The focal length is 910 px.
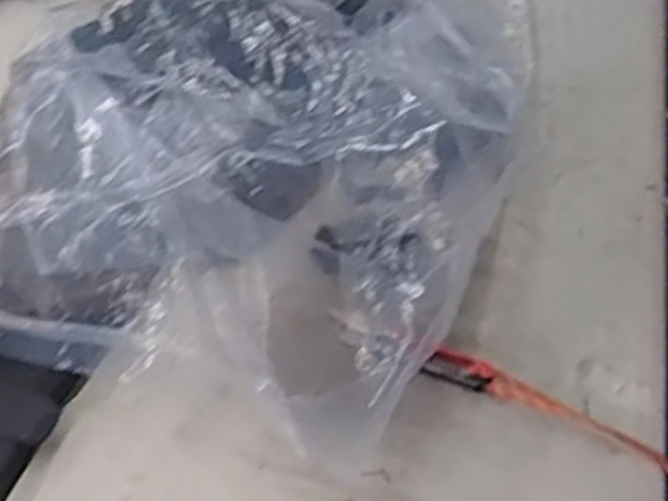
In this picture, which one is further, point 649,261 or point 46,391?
point 649,261

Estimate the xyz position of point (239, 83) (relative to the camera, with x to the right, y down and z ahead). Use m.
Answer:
(-0.061, -0.108, 0.572)

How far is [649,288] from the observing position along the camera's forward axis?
610 millimetres

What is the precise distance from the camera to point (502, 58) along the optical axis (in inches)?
22.41

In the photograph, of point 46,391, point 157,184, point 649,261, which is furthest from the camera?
point 649,261

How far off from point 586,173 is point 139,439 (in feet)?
1.281

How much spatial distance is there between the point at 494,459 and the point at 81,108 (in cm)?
32.5

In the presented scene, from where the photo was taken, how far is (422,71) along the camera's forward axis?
60.1 cm

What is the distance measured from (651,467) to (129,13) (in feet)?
1.485

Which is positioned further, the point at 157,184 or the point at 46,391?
the point at 157,184

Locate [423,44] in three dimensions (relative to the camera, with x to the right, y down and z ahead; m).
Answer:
(0.059, -0.139, 0.608)

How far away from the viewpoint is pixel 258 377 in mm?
467

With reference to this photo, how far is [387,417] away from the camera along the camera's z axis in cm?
51.2

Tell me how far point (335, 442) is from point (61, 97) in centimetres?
27.7

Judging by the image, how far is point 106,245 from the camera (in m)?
0.505

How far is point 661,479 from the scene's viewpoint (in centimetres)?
50.0

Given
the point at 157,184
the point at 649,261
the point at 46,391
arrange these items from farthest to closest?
the point at 649,261 → the point at 157,184 → the point at 46,391

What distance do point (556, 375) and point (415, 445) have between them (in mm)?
106

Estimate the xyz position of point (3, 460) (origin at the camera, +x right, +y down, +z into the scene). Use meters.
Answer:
(-0.162, 0.102, 0.444)

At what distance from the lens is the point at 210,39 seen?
1.999ft

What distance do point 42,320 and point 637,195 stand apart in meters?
0.430

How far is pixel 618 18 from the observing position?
2.813ft
